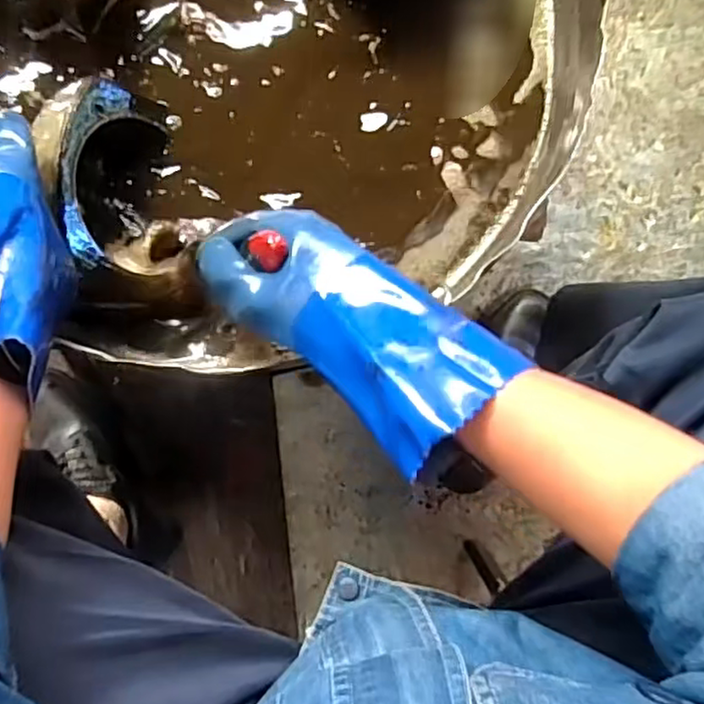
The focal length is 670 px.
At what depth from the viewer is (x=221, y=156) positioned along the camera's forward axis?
0.542 meters

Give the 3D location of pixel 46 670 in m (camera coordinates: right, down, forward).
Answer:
(-0.170, 0.176, 0.368)

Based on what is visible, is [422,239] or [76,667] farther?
[422,239]

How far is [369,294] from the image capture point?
382 mm

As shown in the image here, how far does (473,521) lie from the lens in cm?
88.3

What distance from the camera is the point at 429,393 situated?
1.120ft

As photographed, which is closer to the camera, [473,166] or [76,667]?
[76,667]

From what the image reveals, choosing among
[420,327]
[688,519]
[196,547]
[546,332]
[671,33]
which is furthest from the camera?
[671,33]

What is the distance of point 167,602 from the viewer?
436mm

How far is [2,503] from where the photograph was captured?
0.346 m

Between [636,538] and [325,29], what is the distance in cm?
46.5

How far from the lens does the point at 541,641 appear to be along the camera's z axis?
397mm

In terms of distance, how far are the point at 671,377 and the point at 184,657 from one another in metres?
0.367

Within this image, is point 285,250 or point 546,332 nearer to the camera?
point 285,250

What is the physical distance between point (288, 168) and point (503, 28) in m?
0.229

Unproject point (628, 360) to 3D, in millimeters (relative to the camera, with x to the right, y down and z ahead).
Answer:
(194, 5, 482)

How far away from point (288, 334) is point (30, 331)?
14.2 cm

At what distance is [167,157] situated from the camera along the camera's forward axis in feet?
1.763

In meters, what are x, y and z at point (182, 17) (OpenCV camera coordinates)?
(-0.143, -0.281, 0.539)

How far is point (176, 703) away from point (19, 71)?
0.479 metres

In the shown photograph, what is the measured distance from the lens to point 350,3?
1.855ft

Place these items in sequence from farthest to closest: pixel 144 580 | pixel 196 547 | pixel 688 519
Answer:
pixel 196 547
pixel 144 580
pixel 688 519

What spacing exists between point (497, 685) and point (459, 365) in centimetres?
15.8
